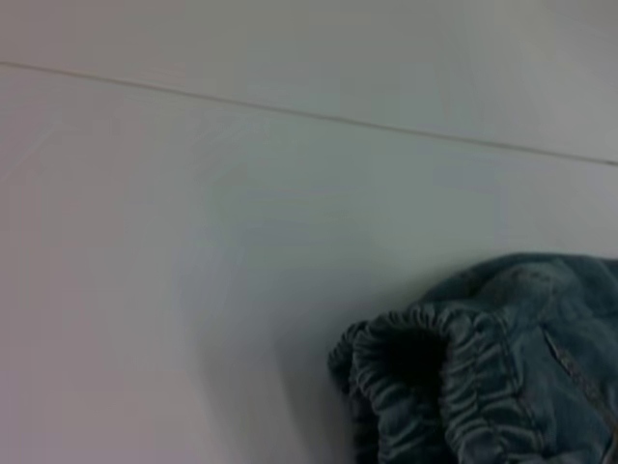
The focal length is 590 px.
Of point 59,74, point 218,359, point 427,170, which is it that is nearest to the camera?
point 218,359

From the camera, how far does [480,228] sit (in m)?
0.381

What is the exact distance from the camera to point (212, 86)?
367 mm

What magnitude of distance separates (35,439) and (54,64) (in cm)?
20.8

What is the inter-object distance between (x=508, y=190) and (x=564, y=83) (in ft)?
0.757

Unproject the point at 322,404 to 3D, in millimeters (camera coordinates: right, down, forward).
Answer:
(9, 74, 257)

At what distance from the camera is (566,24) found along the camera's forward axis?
705 mm

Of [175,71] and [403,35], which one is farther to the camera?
[403,35]

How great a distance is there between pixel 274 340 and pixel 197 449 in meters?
0.062

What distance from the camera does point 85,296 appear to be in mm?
248

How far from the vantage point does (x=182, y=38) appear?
0.386 m

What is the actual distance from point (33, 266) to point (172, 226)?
6.6 centimetres

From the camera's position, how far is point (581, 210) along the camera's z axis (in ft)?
1.453

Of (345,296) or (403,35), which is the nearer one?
(345,296)

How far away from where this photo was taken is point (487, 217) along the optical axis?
15.41 inches

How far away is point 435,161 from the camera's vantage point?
0.409 meters

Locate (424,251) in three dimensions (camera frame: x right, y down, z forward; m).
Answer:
(0.072, 0.010, 0.347)

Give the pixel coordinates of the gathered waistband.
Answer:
(425, 388)
